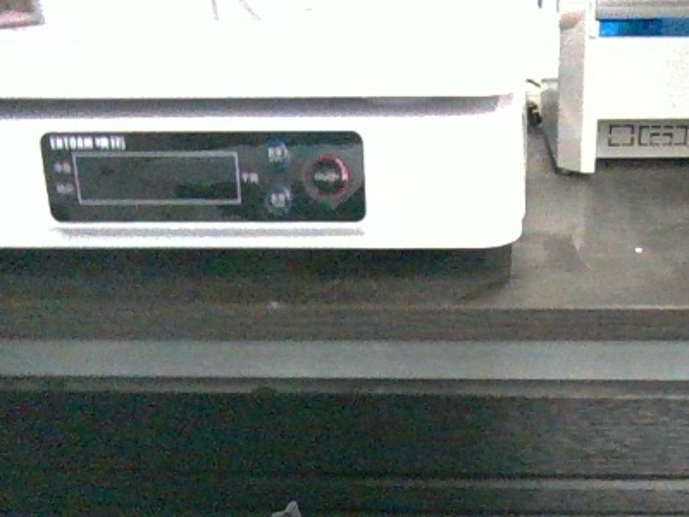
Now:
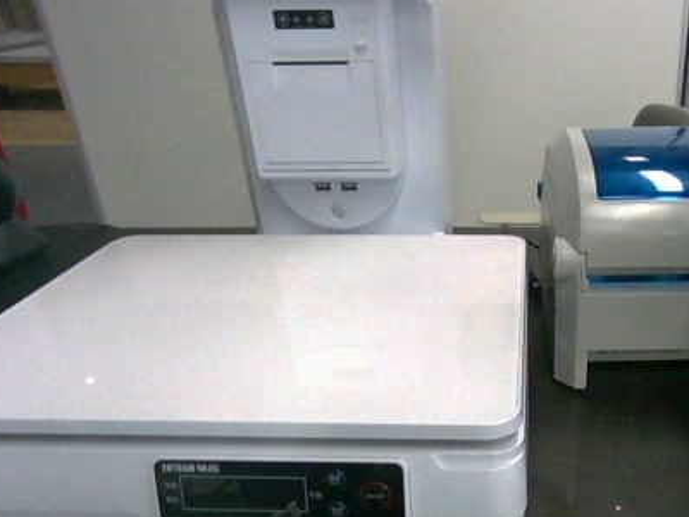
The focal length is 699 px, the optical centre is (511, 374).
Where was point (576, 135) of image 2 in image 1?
out of view
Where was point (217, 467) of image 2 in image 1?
[123, 141]
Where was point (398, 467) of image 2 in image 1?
[356, 137]
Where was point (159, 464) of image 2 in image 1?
[46, 138]
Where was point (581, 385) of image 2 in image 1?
[589, 167]
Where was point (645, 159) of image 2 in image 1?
out of view
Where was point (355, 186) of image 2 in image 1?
out of view
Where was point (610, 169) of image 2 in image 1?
out of view
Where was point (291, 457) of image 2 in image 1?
[217, 123]
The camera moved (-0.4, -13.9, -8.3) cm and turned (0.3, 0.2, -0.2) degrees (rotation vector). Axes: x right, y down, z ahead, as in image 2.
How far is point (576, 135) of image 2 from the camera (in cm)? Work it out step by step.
Match in image 1: out of view, so can't triangulate
Depth: about 54.8 cm
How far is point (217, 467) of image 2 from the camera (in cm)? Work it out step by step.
Match in image 1: (123, 141)
Lens distortion: small
Without the rotation = (123, 141) rotated by (-0.3, -0.2, 0.2) degrees = (121, 143)
Parallax in y = 143 - 467 = -324 px
Pixels from centre = 143 - 374 = -231 px
Depth = (focal length * move down - pixels from centre * move ahead) / parallax = (699 * (-13.9) - (-231) * (-8.3)) / (-324) = (-9716.1 - 1917.3) / (-324) = -11633.4 / (-324) = 35.9 cm
